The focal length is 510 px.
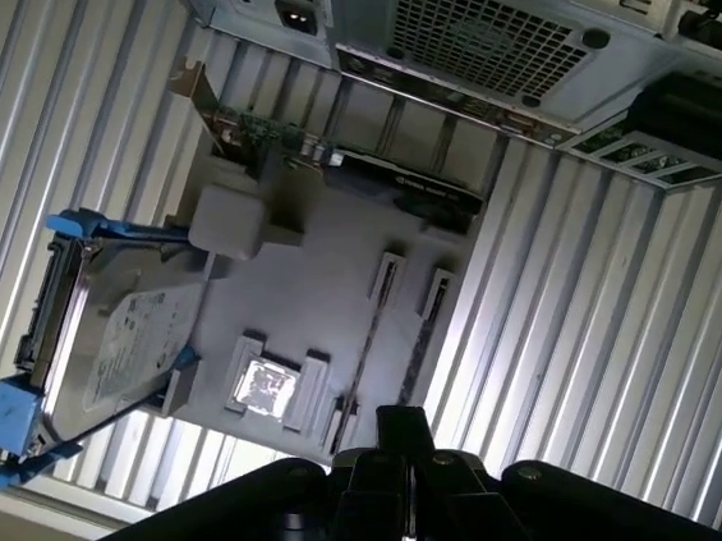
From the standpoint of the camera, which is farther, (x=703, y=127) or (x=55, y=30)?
(x=55, y=30)

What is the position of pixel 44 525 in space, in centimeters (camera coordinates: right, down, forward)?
(-23.9, 19.1, 38.0)

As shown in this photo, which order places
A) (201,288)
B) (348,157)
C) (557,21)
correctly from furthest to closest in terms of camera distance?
(201,288) → (348,157) → (557,21)

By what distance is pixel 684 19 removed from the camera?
0.601ft

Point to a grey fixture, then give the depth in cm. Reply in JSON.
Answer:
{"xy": [326, 247], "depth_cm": 35.1}

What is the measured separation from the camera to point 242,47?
1.162 feet

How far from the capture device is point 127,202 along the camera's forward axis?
0.360 metres

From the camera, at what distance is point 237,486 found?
0.334ft

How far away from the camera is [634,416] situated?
1.181ft

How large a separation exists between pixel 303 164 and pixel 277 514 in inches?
9.54

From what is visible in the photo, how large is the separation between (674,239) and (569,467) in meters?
0.179

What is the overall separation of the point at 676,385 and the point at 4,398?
1.325 ft

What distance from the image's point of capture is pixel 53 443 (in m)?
0.228

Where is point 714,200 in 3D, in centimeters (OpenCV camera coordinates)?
(25.1, -5.0, 35.2)

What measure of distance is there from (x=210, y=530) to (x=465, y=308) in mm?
288

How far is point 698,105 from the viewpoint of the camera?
0.205 meters

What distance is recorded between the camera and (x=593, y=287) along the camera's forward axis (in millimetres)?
356

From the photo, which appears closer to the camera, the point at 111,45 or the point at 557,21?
the point at 557,21

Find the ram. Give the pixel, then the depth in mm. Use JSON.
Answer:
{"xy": [369, 345], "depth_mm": 354}
